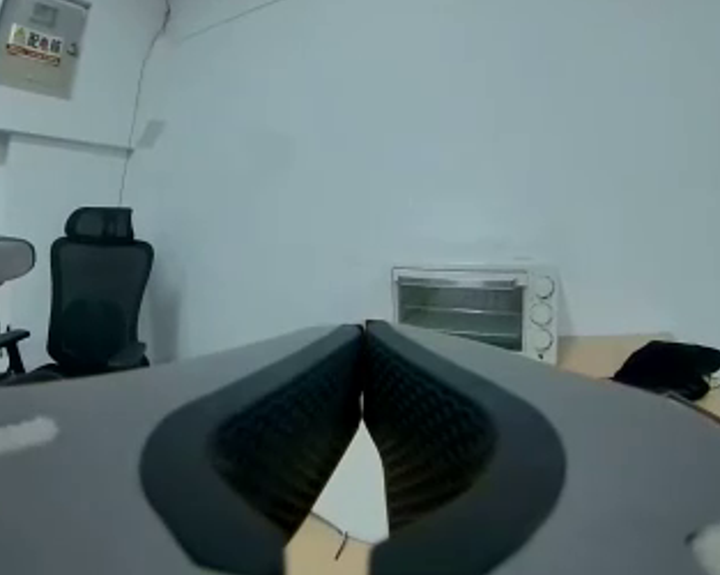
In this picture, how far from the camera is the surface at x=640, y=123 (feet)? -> 2.5 feet
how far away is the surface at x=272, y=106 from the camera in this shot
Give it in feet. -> 4.2 feet
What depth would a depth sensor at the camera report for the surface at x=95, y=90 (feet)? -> 4.4 feet
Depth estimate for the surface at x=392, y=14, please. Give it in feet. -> 3.2 feet
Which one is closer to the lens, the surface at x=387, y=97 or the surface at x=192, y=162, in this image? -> the surface at x=387, y=97
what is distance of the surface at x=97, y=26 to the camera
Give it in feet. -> 3.9 feet
